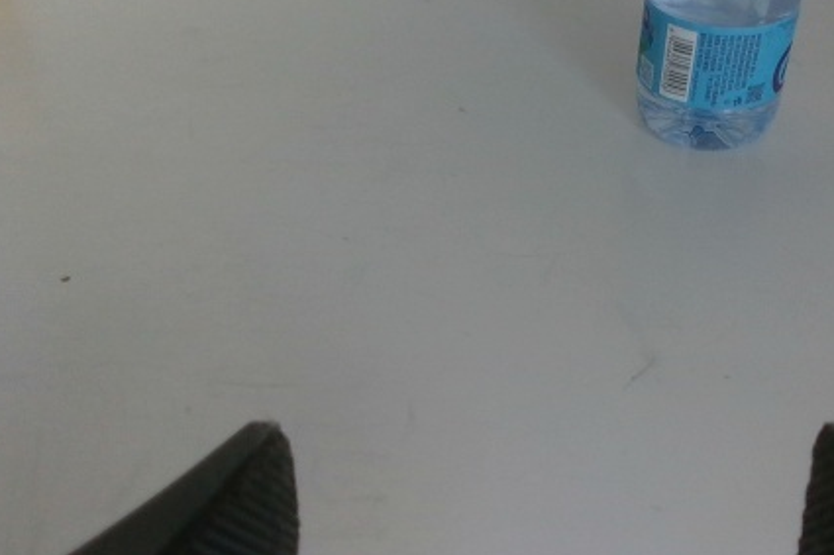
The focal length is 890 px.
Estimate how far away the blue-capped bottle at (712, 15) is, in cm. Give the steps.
True span ≈ 6.1 cm
Edge pixels: (645, 7), (795, 25)
Apparent span = √((795 - 645)² + (25 - 7)²) = 151 px
Depth = focal length × true span / apparent span = 890 × 6.1 / 151 = 36.0 cm
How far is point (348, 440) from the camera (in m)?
0.274
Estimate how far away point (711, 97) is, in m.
0.375
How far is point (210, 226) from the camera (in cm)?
35.5
